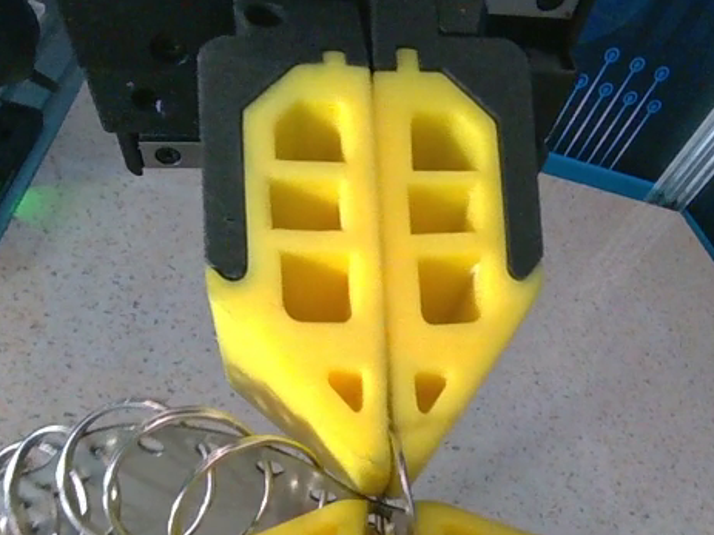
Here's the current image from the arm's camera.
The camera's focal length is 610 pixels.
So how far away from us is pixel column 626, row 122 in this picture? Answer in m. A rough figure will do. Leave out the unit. 0.78
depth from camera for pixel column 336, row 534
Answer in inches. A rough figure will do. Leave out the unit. 3
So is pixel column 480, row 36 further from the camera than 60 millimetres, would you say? Yes
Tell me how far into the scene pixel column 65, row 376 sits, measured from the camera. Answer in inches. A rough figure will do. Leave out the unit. 13
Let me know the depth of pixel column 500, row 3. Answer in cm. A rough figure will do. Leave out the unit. 12
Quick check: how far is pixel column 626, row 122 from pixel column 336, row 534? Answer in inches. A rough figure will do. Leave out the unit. 32
